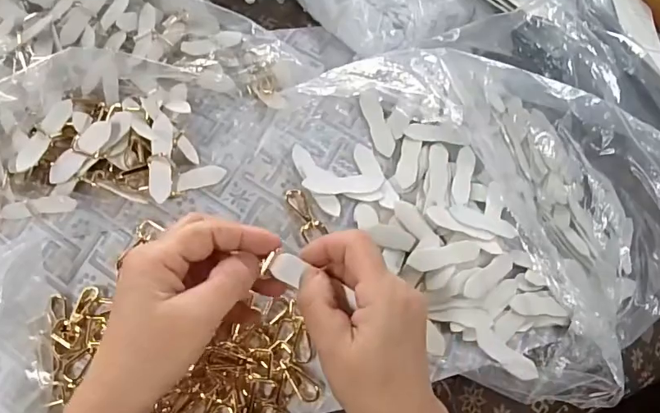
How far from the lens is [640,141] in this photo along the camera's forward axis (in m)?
0.389

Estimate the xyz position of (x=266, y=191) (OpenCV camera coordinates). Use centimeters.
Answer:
(-5.0, -1.2, 40.2)

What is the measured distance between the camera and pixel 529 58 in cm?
49.0

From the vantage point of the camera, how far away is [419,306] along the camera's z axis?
280mm

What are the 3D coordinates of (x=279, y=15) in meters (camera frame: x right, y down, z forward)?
(-0.044, -0.202, 0.500)

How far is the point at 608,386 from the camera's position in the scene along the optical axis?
0.329 meters

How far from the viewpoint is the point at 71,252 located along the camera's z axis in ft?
1.128

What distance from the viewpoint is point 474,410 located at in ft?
1.190

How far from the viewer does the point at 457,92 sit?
0.469 metres

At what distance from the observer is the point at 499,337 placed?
0.380 metres

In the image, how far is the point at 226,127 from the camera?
0.421m
